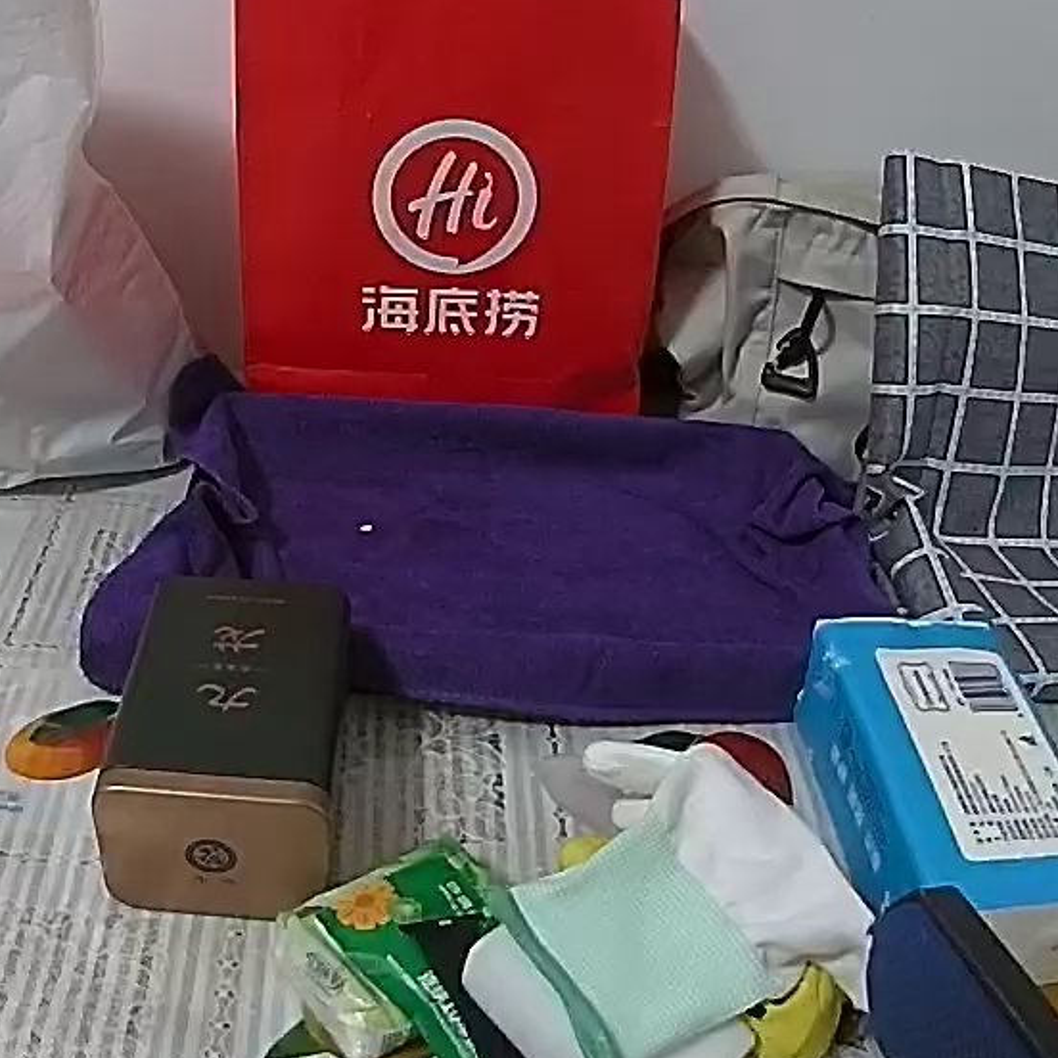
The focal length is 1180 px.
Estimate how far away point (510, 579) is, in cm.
57.8
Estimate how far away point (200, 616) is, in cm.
45.1
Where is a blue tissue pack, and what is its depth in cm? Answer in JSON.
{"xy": [957, 782], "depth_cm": 39.2}
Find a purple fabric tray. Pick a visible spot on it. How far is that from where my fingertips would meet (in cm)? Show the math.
Where the fingertips would meet: at (379, 865), depth ≈ 13.1 cm
Purple fabric tray: at (497, 552), depth ≈ 60.0 cm
Forward = object depth - fingertip depth = 60.0 - 13.1 = 46.9 cm
Right of the fingertips ≈ 5.9 cm
Down from the fingertips ≈ -3.8 cm
Distance = √(forward² + right² + down²) = √(46.9² + 5.9² + (-3.8)²) = 47.4 cm
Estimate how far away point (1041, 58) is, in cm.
65.3
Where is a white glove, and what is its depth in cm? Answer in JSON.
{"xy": [756, 830], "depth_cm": 35.4}
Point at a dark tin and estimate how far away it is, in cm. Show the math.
Pixel: (229, 763)
Edges: (110, 740), (333, 756)
Size in the image = √((333 - 110)² + (756 - 740)²) = 224 px
True size ≈ 7.7 cm
Depth = focal length · true size / size in the image = 1180 · 7.7 / 224 = 40.6 cm
